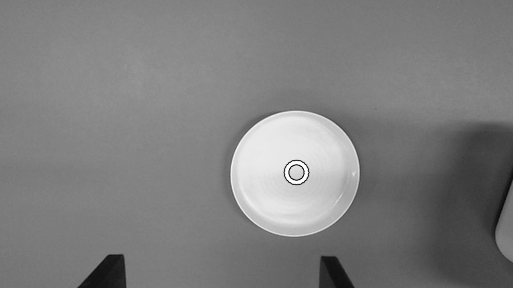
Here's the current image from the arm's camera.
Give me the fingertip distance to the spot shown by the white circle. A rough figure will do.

34 cm.

